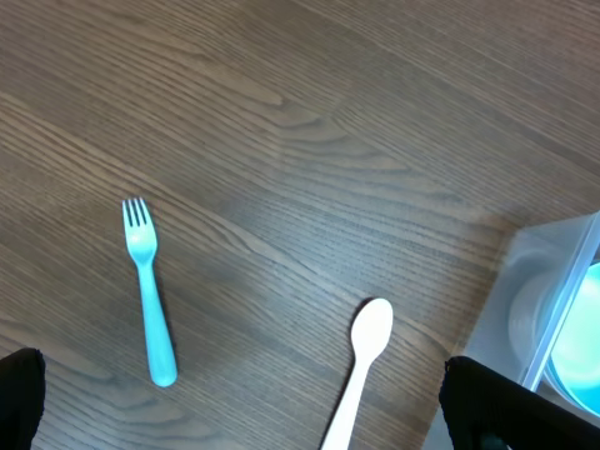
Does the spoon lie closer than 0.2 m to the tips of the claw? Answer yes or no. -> no
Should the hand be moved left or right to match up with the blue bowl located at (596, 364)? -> right
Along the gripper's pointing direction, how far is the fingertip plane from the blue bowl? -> ~0.183 m
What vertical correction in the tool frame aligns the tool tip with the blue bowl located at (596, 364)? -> down by 0.181 m
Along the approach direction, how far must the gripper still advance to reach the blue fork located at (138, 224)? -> ~0.239 m
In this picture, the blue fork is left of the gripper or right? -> left
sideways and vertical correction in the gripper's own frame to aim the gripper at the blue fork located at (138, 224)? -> left by 0.092 m, down by 0.078 m
